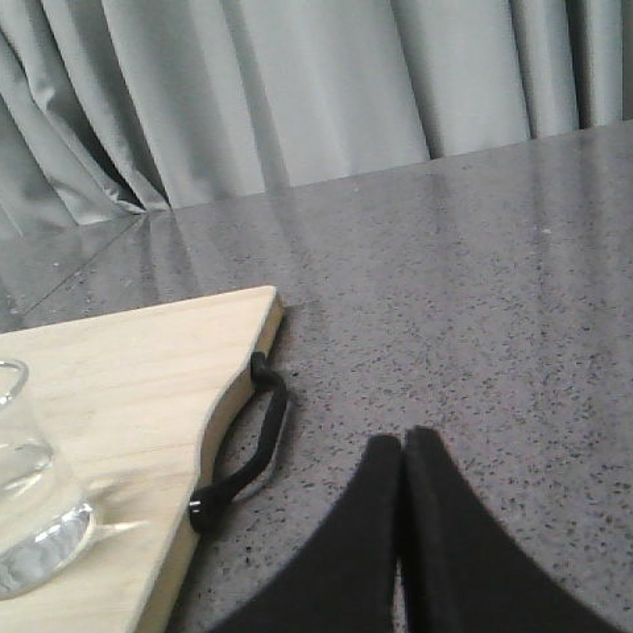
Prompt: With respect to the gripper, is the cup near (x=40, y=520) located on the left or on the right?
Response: left

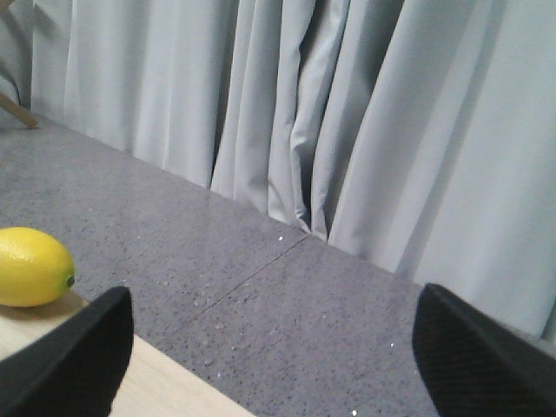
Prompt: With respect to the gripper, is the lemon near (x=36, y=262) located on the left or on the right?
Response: left

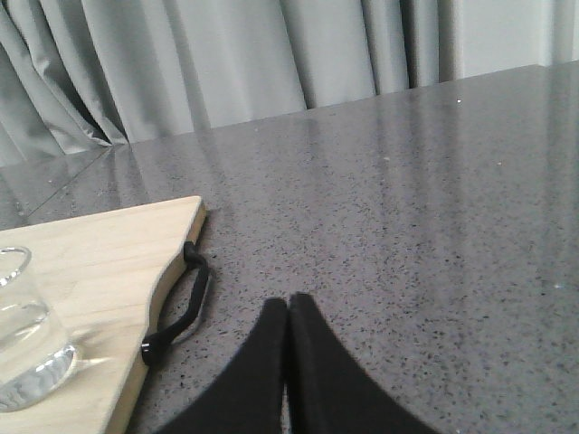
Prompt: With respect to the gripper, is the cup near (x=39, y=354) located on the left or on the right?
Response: left

